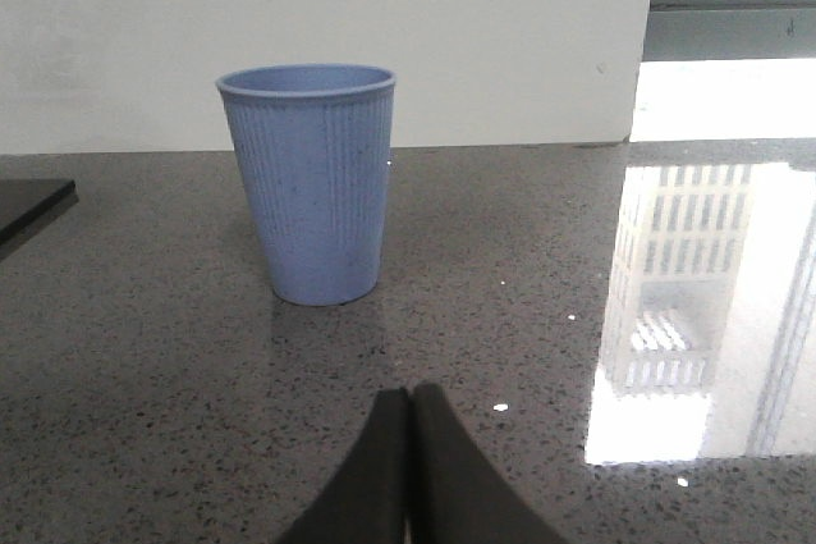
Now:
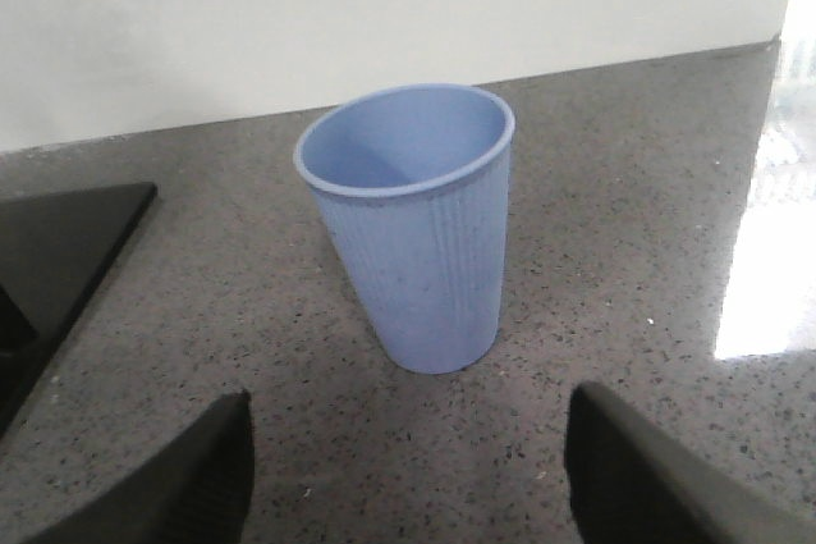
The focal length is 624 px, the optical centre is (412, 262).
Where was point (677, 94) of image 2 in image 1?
[544, 163]
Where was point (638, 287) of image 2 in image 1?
[496, 264]
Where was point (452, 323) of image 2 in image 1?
[335, 245]
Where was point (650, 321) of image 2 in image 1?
[502, 283]
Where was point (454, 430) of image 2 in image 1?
[327, 338]
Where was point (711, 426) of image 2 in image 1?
[540, 340]
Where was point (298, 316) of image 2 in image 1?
[197, 269]
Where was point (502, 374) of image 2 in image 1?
[375, 307]
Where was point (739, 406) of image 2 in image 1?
[564, 329]
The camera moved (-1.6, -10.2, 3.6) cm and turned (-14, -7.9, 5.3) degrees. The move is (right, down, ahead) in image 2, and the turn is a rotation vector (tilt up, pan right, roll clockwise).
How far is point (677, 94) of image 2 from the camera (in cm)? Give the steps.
In image 1: (544, 163)
Lens distortion: small
With the camera's turn undone = (544, 163) rotated by (14, 7.9, -5.3) degrees = (633, -29)
Parallax in y = -29 - 94 = -123 px
Pixels from centre = -29 - 262 = -291 px
Depth = (focal length * move down - pixels from centre * move ahead) / parallax = (624 * (-10.2) - (-291) * 3.6) / (-123) = (-6364.8 - (-1047.6)) / (-123) = -5317.2 / (-123) = 43.2 cm
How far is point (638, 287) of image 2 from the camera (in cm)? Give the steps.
In image 1: (496, 264)
Lens distortion: small
With the camera's turn undone = (496, 264) rotated by (14, 7.9, -5.3) degrees = (583, 94)
Parallax in y = 94 - 287 = -193 px
Pixels from centre = 94 - 262 = -168 px
Depth = (focal length * move down - pixels from centre * move ahead) / parallax = (624 * (-10.2) - (-168) * 3.6) / (-193) = (-6364.8 - (-604.8)) / (-193) = -5760 / (-193) = 29.8 cm
